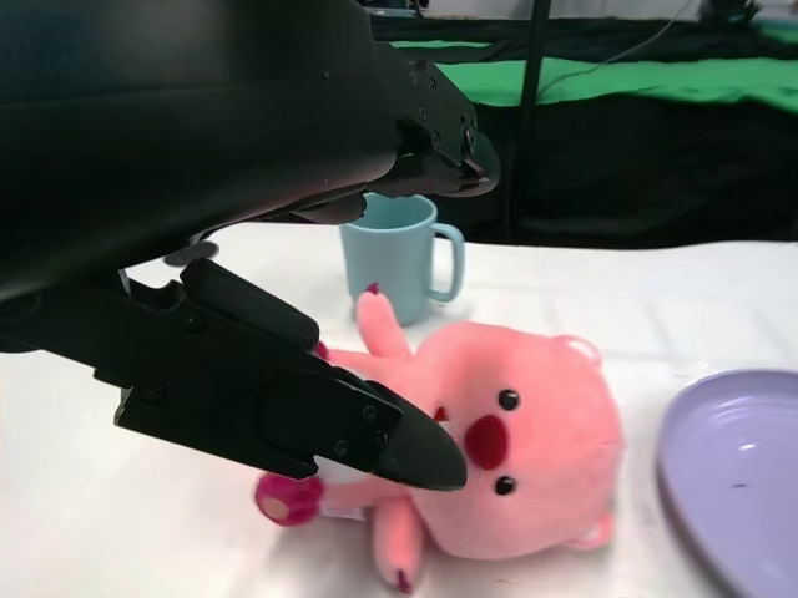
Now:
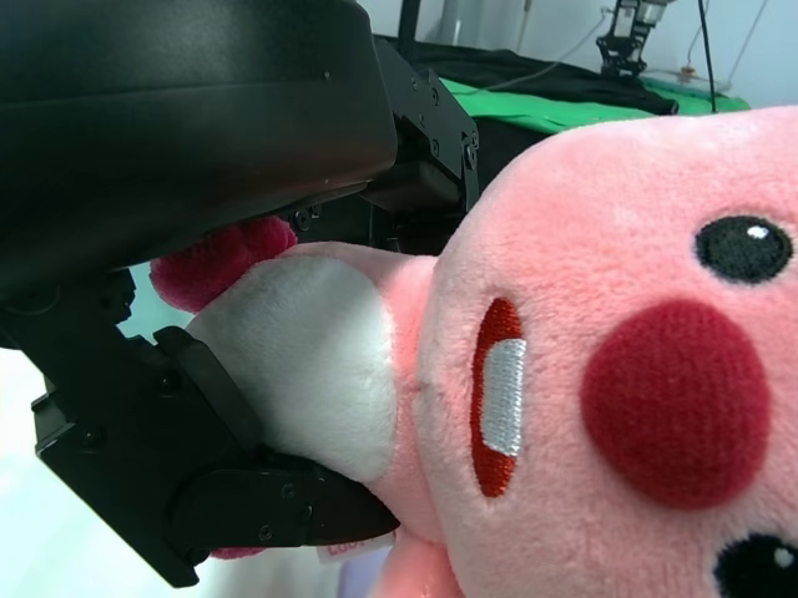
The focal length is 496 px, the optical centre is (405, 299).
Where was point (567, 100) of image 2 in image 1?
[686, 60]
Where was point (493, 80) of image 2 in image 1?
[607, 53]
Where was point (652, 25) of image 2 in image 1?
out of view
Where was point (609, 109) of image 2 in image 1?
[734, 64]
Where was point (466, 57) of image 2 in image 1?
[572, 32]
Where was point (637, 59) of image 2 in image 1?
[751, 1]
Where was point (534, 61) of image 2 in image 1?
[640, 24]
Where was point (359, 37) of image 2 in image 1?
on the gripper
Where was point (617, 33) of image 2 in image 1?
out of view
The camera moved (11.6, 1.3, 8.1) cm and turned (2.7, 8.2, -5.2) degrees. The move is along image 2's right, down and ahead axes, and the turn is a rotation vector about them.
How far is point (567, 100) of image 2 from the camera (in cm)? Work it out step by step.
Match in image 1: (686, 60)
Lens distortion: small
Corrected for the turn = (686, 60) rotated by (-2.7, -8.2, 5.2) degrees = (612, 124)
Disparity in x = 612 - 567 = 45 px
Pixels from centre = 612 - 405 = 207 px
Depth = (focal length * move right - pixels from centre * move ahead) / disparity = (496 * 11.6 - 207 * 8.1) / 45 = (5753.6 - 1676.7) / 45 = 4076.9 / 45 = 90.6 cm
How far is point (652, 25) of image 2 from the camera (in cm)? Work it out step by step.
Match in image 1: out of view, so can't triangulate
Estimated depth ≈ 106.3 cm
